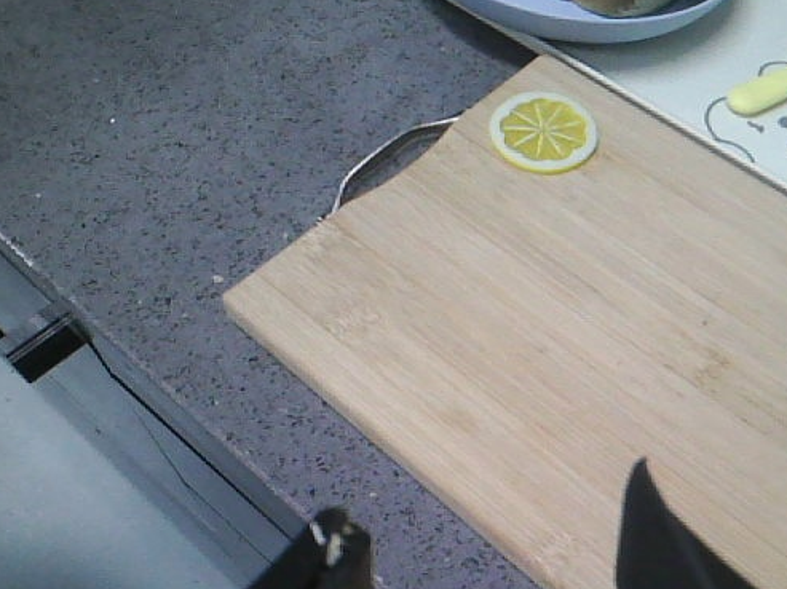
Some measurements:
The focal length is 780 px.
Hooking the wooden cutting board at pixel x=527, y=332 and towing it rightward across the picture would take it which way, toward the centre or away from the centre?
away from the centre
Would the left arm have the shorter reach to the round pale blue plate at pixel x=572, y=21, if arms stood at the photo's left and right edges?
no
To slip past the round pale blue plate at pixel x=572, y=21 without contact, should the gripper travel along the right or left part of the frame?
left
